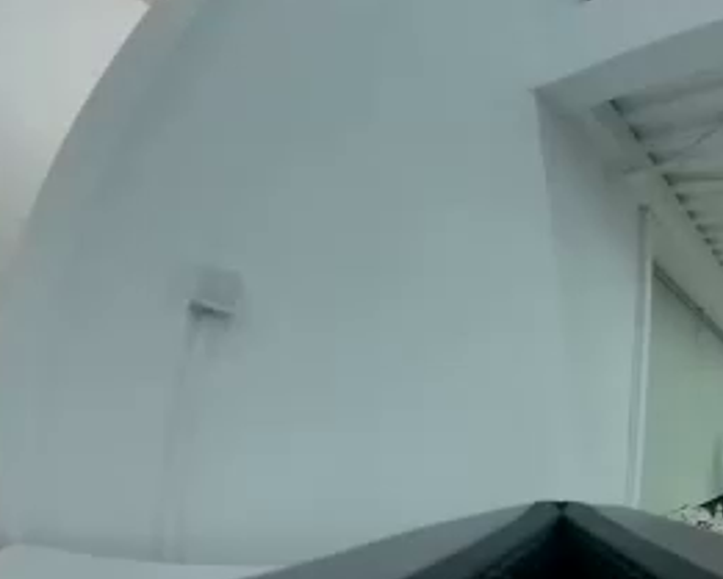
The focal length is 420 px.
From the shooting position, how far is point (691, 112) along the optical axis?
159.8cm

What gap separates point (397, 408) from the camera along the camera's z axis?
42.31 inches

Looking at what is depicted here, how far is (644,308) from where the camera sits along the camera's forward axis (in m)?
1.927

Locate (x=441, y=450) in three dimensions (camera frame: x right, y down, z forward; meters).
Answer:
(0.199, 0.448, 1.124)

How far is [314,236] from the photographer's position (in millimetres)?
1019

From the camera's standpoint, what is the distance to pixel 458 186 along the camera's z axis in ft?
4.170

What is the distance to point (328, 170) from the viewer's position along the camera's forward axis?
3.449 ft

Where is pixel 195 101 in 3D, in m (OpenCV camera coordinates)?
(-0.367, -0.380, 0.900)

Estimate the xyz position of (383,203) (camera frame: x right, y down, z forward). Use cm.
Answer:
(5.2, -22.4, 112.6)

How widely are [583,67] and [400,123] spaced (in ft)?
2.796

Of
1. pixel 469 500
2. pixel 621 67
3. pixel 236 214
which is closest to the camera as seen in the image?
pixel 236 214

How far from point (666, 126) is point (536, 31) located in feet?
3.015

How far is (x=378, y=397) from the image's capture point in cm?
105.2

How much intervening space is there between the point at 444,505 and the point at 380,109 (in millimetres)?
1112

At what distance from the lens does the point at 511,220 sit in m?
1.391

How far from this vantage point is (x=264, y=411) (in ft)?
3.006

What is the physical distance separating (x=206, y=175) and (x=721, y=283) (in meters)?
3.894

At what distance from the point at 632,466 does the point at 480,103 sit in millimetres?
1836

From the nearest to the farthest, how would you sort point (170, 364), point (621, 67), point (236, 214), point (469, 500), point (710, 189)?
point (170, 364)
point (236, 214)
point (469, 500)
point (621, 67)
point (710, 189)

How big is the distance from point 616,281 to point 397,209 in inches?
52.77

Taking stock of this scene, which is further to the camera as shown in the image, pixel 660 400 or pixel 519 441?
pixel 660 400

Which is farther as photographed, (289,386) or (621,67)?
(621,67)

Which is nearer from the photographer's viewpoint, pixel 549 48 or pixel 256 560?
pixel 256 560
